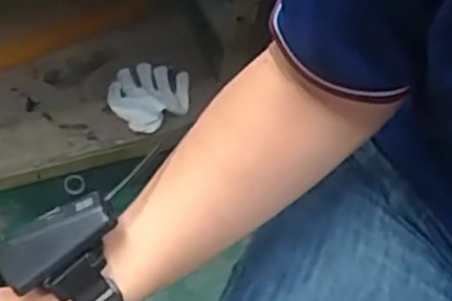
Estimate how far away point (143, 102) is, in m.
0.937
